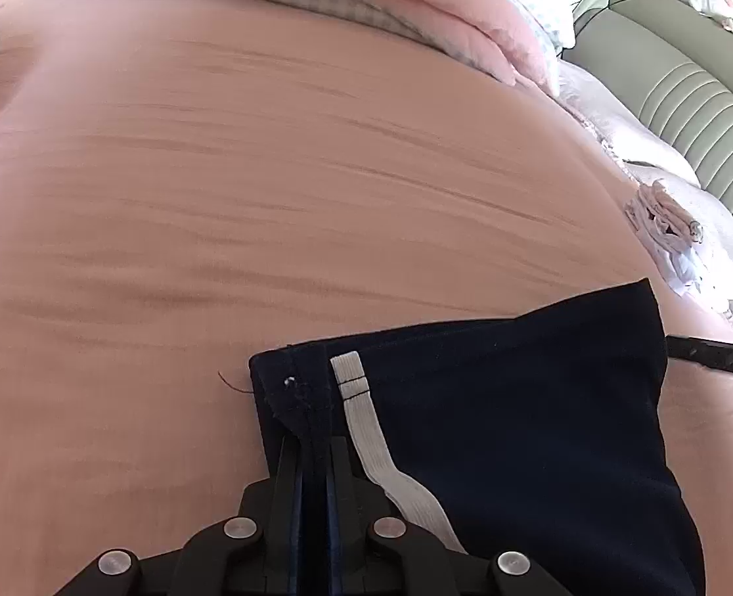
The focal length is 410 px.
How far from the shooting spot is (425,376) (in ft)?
0.530

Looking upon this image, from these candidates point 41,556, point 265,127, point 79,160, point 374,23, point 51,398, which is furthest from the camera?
point 374,23

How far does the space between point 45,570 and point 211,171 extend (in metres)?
0.210

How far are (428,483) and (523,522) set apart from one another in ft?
0.153

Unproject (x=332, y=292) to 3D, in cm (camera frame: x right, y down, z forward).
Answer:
(-1.5, -0.3, 18.7)

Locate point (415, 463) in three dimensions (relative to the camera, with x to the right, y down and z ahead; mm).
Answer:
(19, 60, 141)

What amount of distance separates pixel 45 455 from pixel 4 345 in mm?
52

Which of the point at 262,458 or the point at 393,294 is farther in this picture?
the point at 393,294

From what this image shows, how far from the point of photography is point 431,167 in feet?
0.985

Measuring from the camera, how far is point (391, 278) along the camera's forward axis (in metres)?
0.207

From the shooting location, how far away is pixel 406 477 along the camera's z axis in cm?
13.4

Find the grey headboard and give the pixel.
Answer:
[712, 111]

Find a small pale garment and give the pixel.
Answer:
[672,229]

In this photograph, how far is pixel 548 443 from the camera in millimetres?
166

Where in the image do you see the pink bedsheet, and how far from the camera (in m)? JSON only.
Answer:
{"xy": [186, 209], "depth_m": 0.189}

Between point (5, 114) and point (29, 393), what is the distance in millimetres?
251

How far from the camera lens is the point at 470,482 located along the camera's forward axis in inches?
5.58

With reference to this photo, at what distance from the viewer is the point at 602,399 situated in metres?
0.193

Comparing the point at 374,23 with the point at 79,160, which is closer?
the point at 79,160

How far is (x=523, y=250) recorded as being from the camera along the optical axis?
275mm

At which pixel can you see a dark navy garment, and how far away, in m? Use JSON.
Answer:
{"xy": [515, 439], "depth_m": 0.162}
